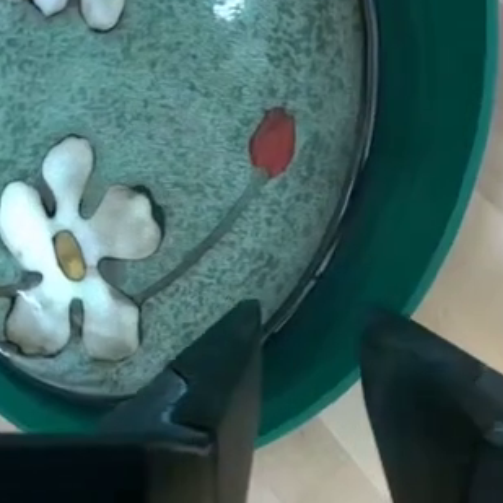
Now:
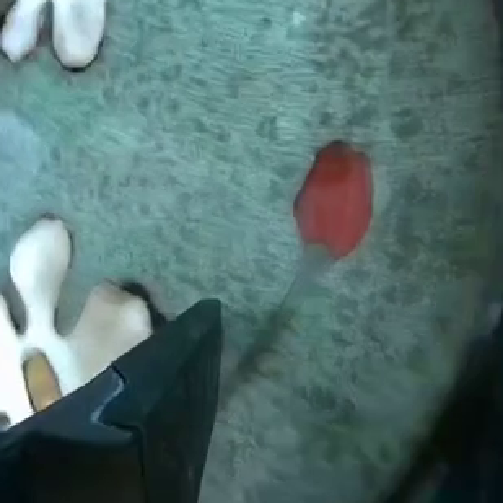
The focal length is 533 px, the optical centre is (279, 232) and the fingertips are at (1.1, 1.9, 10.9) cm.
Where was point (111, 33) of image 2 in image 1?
[129, 9]
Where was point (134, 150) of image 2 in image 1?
[143, 96]
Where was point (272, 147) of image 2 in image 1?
[238, 106]
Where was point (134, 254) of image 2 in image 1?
[141, 166]
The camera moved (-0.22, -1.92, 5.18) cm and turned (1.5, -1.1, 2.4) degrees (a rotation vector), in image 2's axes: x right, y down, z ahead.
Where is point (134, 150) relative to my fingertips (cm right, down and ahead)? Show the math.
Match in image 1: (143, 96)
Lens distortion: small
Corrected for the turn = (143, 96) rotated by (-1.5, 1.1, -2.4) degrees = (149, 117)
Disparity in y = 117 - 150 = -33 px
Pixels from centre = 117 - 232 = -115 px
Depth = (focal length * move down - pixels from centre * move ahead) / disparity = (533 * (-1.92) - (-115) * 5.18) / (-33) = (-1023.36 - (-595.7)) / (-33) = -427.66 / (-33) = 13.0 cm
Right of the camera = (x - centre x) * depth / focal length = (134 - 279) * 13.0 / 533 = -3.5 cm
Down from the camera = (y - centre y) * depth / focal length = (150 - 232) * 13.0 / 533 = -2.0 cm
From the fingertips = (right, down, depth) - fingertips = (-3.5, -2.0, 13.0) - (1.1, 1.9, 10.9) = (-4.6, -3.9, 2.1) cm
If I closed now, would that point be between the fingertips? no
